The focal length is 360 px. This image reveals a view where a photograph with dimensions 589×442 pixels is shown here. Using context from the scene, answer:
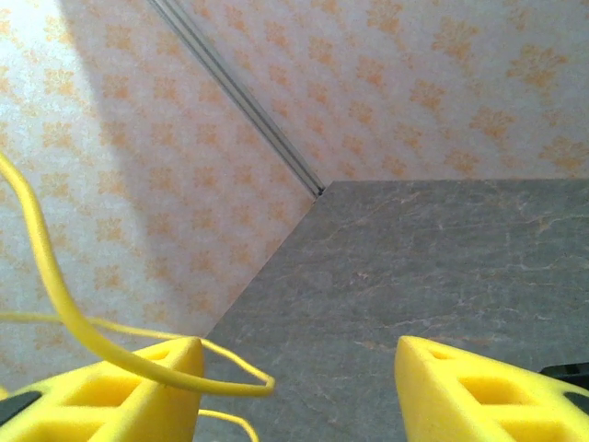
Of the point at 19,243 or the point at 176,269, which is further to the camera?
the point at 176,269

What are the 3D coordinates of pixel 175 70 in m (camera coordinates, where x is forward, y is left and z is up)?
(0.756, 0.260, 0.312)

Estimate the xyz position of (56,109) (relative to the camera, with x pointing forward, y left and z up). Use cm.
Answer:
(65.3, 44.3, 20.0)

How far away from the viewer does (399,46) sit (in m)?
0.48

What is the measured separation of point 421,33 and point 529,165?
230mm

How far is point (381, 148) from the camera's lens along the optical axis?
671 mm

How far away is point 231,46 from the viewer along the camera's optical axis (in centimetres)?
72.6

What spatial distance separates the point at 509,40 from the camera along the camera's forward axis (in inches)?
15.21

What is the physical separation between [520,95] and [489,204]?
156mm

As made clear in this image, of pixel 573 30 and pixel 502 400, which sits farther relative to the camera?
pixel 573 30

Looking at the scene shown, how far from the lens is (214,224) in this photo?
32.53 inches

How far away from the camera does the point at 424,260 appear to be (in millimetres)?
517

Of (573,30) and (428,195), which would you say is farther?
(428,195)

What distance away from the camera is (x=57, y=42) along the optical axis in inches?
25.49

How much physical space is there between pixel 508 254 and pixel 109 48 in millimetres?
770

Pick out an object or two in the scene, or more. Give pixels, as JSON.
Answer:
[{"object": "yellow cable", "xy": [221, 387]}]

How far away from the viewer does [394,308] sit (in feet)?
1.61

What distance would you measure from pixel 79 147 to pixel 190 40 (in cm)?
31.3
